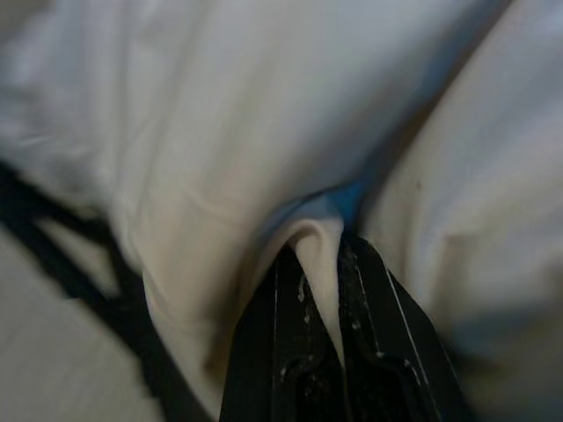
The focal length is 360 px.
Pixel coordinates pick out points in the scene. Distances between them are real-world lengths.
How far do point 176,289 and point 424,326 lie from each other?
52 millimetres

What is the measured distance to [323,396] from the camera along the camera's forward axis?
0.056 meters

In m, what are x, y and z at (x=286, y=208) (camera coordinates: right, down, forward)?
(0.000, 0.000, 0.072)

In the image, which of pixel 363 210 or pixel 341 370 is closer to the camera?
pixel 341 370

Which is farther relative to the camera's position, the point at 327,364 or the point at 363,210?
the point at 363,210

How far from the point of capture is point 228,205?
71 mm

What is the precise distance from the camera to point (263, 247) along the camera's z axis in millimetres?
72

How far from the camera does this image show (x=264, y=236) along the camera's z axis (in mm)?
73

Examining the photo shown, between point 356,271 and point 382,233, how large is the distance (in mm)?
15

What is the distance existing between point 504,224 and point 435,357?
0.027 metres

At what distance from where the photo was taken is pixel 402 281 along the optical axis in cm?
7.5

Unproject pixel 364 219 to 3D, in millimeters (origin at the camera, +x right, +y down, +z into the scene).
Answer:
(19, 2, 83)

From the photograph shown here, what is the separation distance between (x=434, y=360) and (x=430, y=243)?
0.022 metres

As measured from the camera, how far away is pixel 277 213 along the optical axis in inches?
2.83

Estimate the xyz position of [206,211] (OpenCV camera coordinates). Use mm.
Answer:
(-16, 0, 73)

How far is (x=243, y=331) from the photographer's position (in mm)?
66

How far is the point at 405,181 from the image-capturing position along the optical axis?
0.244 feet

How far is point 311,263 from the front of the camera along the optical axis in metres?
0.069
